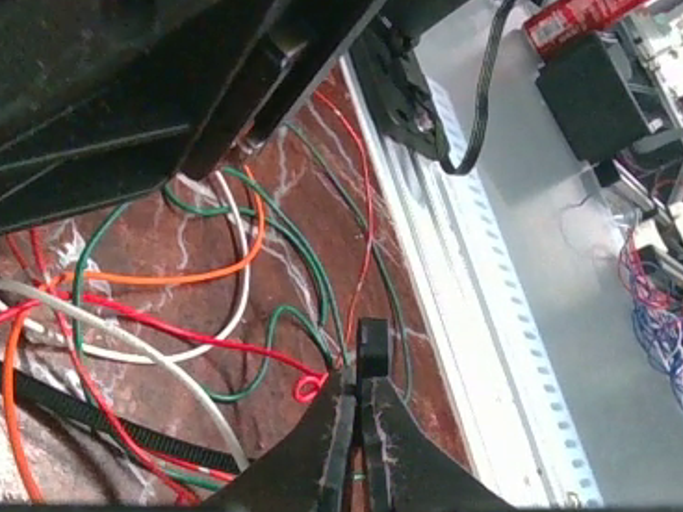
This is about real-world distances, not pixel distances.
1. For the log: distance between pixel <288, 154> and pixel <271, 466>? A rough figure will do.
22cm
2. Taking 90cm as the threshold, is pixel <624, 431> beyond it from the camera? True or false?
false
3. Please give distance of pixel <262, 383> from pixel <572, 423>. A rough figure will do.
25cm
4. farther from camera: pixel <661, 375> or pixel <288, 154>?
pixel <661, 375>
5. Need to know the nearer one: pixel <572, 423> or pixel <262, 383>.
pixel <262, 383>
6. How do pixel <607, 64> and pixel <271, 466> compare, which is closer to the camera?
pixel <271, 466>
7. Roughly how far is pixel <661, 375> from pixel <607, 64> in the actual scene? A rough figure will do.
31cm
